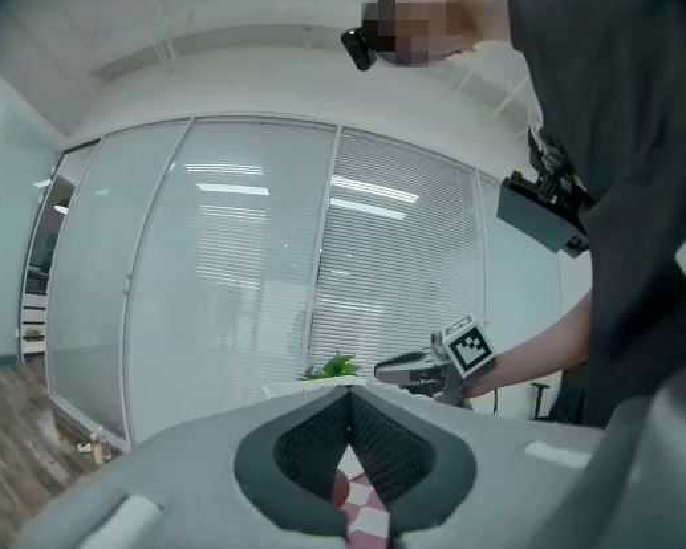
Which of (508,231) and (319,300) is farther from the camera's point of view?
(508,231)

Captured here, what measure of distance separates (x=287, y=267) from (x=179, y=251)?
0.651m

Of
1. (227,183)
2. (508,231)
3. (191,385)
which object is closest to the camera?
(191,385)

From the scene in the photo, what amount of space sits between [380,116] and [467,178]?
0.835 metres

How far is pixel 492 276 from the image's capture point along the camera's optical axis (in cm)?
119.4

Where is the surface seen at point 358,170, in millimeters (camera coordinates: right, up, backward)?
(97, 672, -1220)

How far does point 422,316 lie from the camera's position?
1.076 metres

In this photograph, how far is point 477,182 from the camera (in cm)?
133.3

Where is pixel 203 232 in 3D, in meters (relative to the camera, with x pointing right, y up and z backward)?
(-0.793, 0.248, -1.021)

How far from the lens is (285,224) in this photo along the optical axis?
1.090 m

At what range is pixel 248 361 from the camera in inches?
36.32

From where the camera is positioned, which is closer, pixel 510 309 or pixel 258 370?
pixel 258 370

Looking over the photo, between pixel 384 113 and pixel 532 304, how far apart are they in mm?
1927

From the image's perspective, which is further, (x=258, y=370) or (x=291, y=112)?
(x=291, y=112)

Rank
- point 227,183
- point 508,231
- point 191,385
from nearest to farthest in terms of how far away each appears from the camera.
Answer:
point 191,385, point 227,183, point 508,231

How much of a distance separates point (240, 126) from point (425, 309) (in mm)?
1756

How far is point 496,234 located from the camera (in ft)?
4.174

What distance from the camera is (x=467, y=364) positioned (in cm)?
22.6

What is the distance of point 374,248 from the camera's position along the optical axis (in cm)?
112.2

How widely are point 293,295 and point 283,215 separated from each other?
455 millimetres

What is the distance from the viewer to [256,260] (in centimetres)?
103.1

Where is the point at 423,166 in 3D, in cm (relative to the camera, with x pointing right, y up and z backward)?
(57.1, 78.8, -129.6)

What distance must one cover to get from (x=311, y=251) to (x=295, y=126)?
95.7 centimetres
